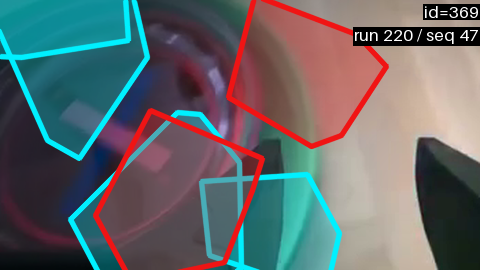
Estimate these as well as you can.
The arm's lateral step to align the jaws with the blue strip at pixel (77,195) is 125 mm to the left.
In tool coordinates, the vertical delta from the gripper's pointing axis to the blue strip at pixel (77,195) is 73 mm down.
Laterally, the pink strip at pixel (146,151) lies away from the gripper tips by 93 mm to the left.
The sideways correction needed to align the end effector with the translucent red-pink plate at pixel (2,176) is 166 mm to the left.
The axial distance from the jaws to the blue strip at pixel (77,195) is 97 mm.
